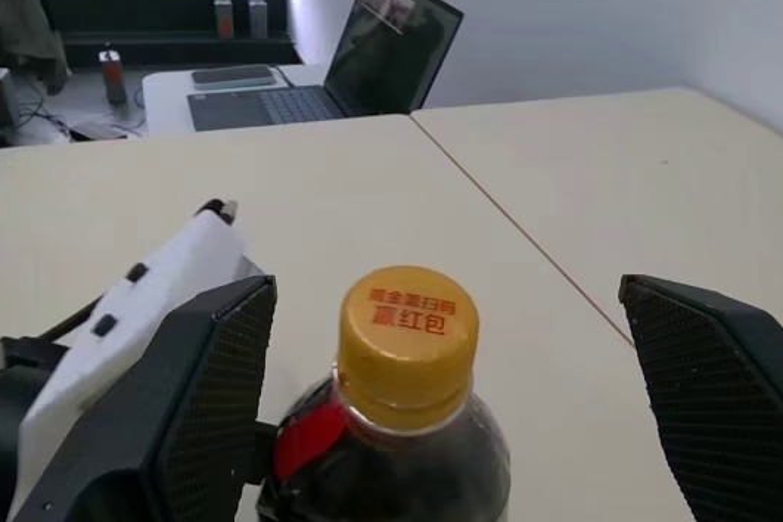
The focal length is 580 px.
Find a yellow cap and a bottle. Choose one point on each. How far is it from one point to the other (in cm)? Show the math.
Yellow cap: pixel (407, 316), depth ≈ 11.0 cm
Bottle: pixel (391, 474), depth ≈ 12.6 cm
Difference in the image plane ≈ 3.6 cm
Depth difference = 12.6 - 11.0 = 1.6 cm
Total distance = √(difference in the image plane² + depth difference²) = √(3.6² + 1.6²) = 3.9 cm
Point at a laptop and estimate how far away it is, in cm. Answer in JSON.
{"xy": [398, 33], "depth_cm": 90.0}
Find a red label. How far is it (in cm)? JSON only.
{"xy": [305, 438], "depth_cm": 13.4}
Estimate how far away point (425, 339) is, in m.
0.106
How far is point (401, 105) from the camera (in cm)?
87.4
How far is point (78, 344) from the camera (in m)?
0.139
